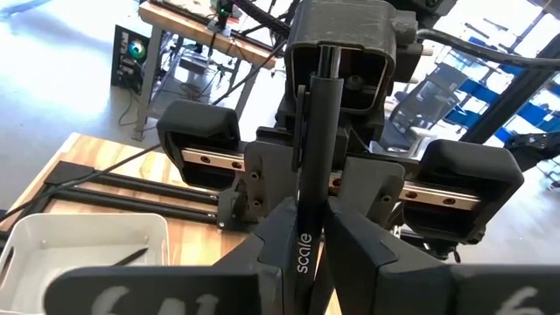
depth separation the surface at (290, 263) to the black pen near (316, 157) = 2.4 cm
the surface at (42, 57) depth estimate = 204.5 cm
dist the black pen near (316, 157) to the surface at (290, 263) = 3.7 cm
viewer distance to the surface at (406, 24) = 11.6 cm
